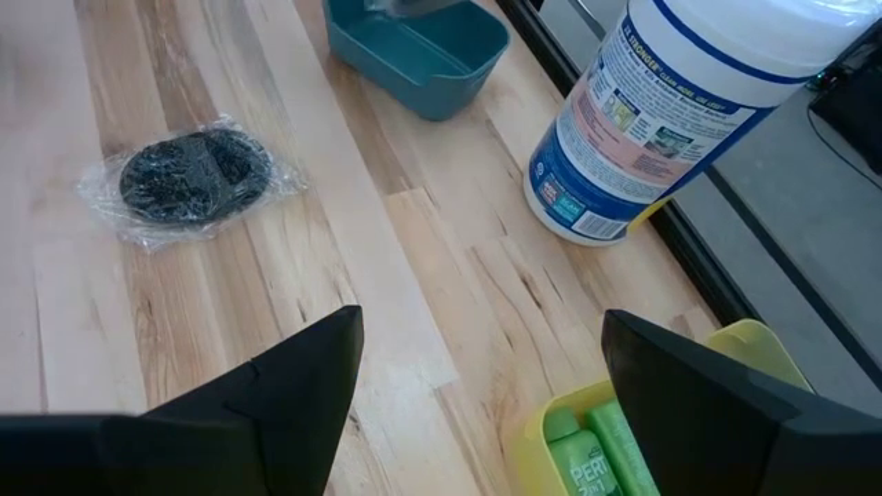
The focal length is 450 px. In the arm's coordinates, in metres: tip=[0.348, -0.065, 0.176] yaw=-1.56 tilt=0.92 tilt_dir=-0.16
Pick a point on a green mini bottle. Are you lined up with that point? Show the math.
Green mini bottle: at (573, 445)
Going straight down, the gripper lands at: (387, 440)
Offset right in the picture ≈ 0.113 m
Offset up in the picture ≈ -0.001 m
Picture right, in the arm's axes = (cos(yaw), sin(yaw)) = (cos(-1.56), sin(-1.56)) = (0.011, -1.000)
Picture up, in the arm's axes = (-sin(yaw), cos(yaw)) = (1.000, 0.011)
Move = offset right * picture right + offset up * picture up = 0.113 * (0.011, -1.000) + (-0.001) * (1.000, 0.011) = (0.000, -0.113) m
Target = tip + move = (0.348, -0.065) + (0.000, -0.113) = (0.348, -0.178) m
Length of the move = sqrt(0.000^2 + (-0.113)^2) = 0.113 m
Lined up (within 0.02 m)? 0.113 >= 0.02, so no
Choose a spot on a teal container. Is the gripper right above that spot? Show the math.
Teal container: at (427, 55)
Going straight down, the gripper lands at: (387, 440)
Offset right in the picture ≈ 0.015 m
Offset up in the picture ≈ 0.349 m
Picture right, in the arm's axes = (cos(yaw), sin(yaw)) = (cos(-1.56), sin(-1.56)) = (0.011, -1.000)
Picture up, in the arm's axes = (-sin(yaw), cos(yaw)) = (1.000, 0.011)
Move = offset right * picture right + offset up * picture up = 0.015 * (0.011, -1.000) + 0.349 * (1.000, 0.011) = (0.349, -0.011) m
Target = tip + move = (0.348, -0.065) + (0.349, -0.011) = (0.697, -0.076) m
Length of the move = sqrt(0.349^2 + (-0.011)^2) = 0.349 m
Lined up (within 0.02 m)? 0.349 >= 0.02, so no
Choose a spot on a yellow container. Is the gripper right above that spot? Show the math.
Yellow container: at (746, 342)
Going straight down, the gripper lands at: (387, 440)
Offset right in the picture ≈ 0.227 m
Offset up in the picture ≈ 0.060 m
Picture right, in the arm's axes = (cos(yaw), sin(yaw)) = (cos(-1.56), sin(-1.56)) = (0.011, -1.000)
Picture up, in the arm's axes = (-sin(yaw), cos(yaw)) = (1.000, 0.011)
Move = offset right * picture right + offset up * picture up = 0.227 * (0.011, -1.000) + 0.060 * (1.000, 0.011) = (0.062, -0.226) m
Target = tip + move = (0.348, -0.065) + (0.062, -0.226) = (0.410, -0.291) m
Length of the move = sqrt(0.062^2 + (-0.226)^2) = 0.234 m
Lined up (within 0.02 m)? 0.234 >= 0.02, so no
